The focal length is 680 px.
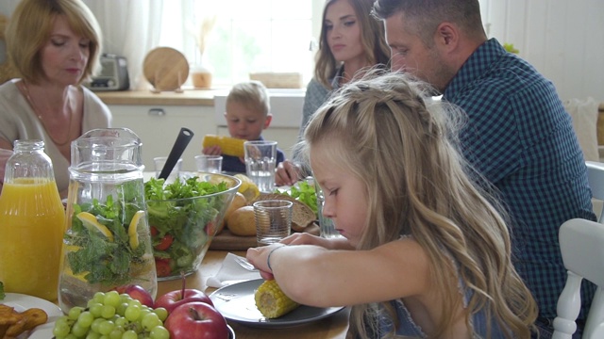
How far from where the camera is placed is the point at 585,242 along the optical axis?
3.37ft

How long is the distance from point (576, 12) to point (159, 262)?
10.3ft

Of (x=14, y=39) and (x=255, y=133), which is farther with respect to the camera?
(x=255, y=133)

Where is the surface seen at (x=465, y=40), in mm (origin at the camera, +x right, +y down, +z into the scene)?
(378, -298, 1568)

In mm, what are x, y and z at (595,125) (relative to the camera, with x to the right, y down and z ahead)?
(1402, -210, 3248)

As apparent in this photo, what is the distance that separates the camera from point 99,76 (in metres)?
4.14

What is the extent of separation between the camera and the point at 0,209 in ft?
3.66

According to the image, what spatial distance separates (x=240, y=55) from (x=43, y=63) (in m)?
2.16

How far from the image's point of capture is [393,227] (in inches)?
41.4

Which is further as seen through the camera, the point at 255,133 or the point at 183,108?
the point at 183,108

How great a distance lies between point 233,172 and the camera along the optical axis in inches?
96.3

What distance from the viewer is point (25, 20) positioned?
2283 mm

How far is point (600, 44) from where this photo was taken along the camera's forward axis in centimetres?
367

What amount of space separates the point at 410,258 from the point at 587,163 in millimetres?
859

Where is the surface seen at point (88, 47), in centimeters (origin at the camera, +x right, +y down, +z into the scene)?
(-77, -44, 243)

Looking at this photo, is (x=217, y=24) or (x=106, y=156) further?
(x=217, y=24)

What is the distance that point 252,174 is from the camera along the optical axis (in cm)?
208

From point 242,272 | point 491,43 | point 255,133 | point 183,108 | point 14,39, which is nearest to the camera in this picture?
point 242,272

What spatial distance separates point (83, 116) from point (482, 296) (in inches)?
76.5

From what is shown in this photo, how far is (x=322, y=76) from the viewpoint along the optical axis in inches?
108

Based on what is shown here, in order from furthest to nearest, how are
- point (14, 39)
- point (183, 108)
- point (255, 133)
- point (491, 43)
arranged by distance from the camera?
point (183, 108)
point (255, 133)
point (14, 39)
point (491, 43)

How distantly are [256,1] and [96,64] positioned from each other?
6.64 ft

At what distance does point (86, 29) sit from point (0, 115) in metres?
0.42
